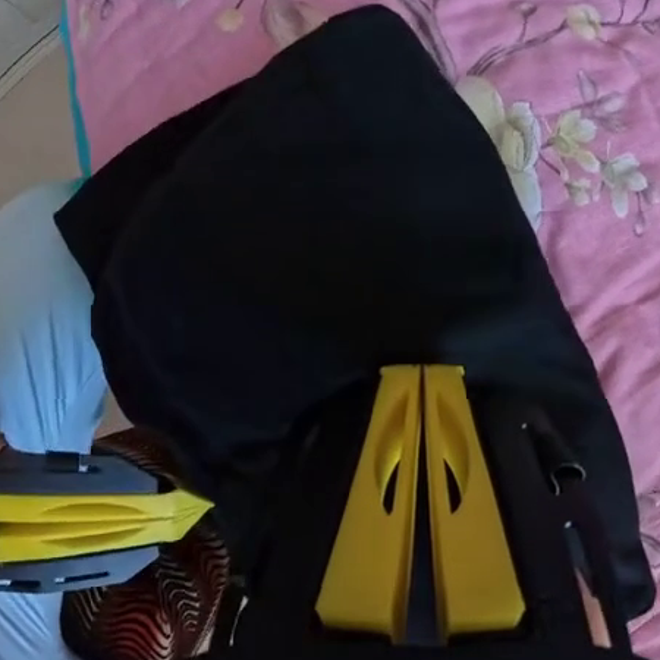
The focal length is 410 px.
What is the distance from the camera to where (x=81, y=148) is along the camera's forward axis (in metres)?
0.28

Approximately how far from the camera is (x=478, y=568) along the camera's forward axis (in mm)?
58

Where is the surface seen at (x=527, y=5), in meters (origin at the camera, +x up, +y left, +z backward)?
(0.220, -0.115, -0.203)

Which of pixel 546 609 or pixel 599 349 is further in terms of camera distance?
pixel 599 349

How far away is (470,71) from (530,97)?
39mm

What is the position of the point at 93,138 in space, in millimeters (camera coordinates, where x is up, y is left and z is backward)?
(145, 185, -275)

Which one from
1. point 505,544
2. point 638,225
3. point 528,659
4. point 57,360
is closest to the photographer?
point 528,659

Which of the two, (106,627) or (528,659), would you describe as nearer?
(528,659)

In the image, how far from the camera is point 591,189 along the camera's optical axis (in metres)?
0.20

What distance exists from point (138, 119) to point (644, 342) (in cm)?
37.1

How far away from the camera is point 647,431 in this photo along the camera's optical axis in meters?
0.20

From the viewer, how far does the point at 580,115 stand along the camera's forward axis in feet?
0.66

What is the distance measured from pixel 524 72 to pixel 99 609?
618 mm

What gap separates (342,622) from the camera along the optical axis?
5.5cm

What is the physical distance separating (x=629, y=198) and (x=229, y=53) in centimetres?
27.2

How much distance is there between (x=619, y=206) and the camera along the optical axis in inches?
7.86

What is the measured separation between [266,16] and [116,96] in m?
0.12

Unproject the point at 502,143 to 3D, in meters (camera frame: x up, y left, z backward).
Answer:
(0.111, -0.094, -0.210)

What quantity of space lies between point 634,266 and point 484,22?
0.18 meters

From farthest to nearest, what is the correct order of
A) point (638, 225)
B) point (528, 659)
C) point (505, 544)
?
point (638, 225), point (505, 544), point (528, 659)

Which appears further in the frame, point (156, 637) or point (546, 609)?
point (156, 637)

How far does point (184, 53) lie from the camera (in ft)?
0.81

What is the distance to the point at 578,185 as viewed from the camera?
202 millimetres
